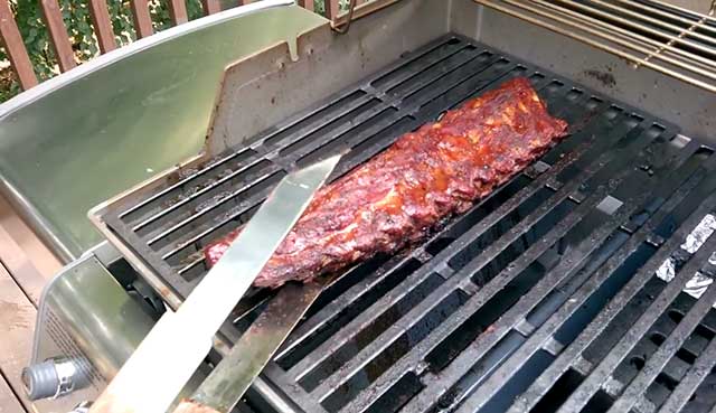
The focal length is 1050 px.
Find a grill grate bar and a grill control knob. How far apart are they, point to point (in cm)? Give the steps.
Grill grate bar: at (486, 260), depth: about 85.2 cm
Grill control knob: at (52, 378), depth: about 83.0 cm
Difference across the image: about 35.6 cm
Depth difference = 85.2 - 83.0 = 2.2 cm
Distance = sqrt(difference across the image^2 + depth difference^2) = sqrt(35.6^2 + 2.2^2) = 35.7 cm
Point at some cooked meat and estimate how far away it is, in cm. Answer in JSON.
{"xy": [413, 186], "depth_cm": 89.5}
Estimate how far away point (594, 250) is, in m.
0.863
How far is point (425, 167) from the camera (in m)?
0.910
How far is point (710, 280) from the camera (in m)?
0.839
